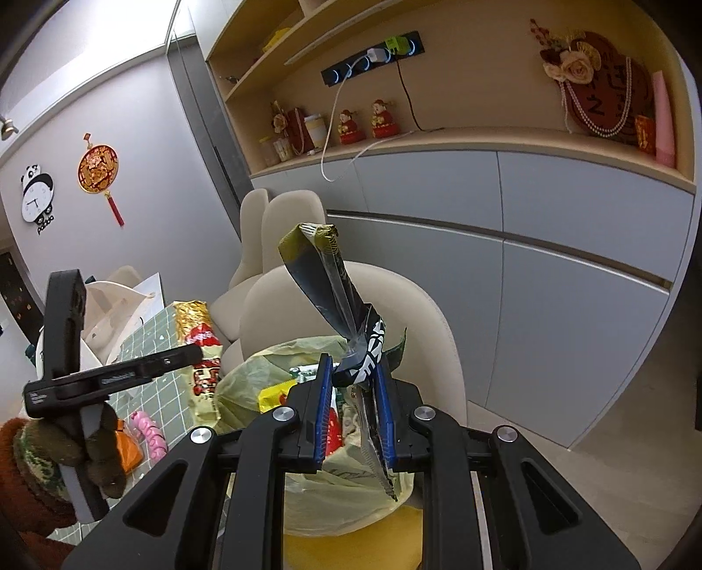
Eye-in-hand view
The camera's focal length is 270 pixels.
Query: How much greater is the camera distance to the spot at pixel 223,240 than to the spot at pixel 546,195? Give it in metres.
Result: 1.70m.
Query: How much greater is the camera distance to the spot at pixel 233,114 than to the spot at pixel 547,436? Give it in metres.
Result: 0.36m.
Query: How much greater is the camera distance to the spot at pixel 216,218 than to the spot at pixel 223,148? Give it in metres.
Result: 0.64m.
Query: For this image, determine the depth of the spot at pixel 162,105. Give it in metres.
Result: 1.33m.
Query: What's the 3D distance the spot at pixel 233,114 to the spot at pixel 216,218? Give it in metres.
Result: 1.09m.
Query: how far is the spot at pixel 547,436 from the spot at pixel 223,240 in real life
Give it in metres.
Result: 2.48m.
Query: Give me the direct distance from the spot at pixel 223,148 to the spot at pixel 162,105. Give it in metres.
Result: 0.91m.
